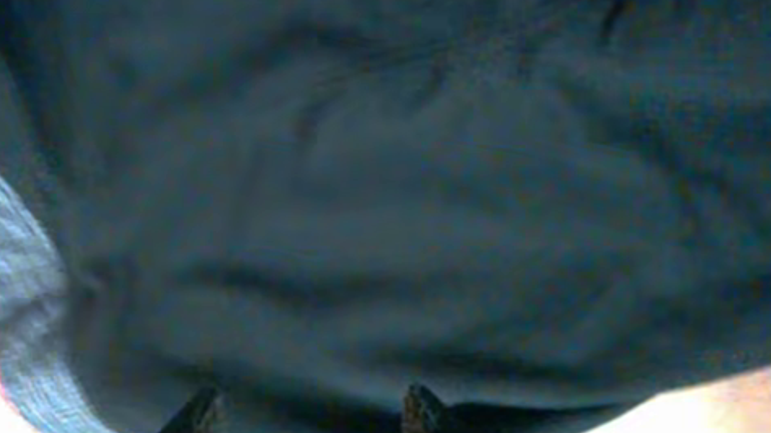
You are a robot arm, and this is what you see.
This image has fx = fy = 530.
Any dark fabric in view? Answer yes or no.
Yes.
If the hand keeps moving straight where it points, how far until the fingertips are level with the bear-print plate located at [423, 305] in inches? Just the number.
No bear-print plate in this image.
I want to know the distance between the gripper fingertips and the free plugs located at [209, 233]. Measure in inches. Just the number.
Not in this picture.
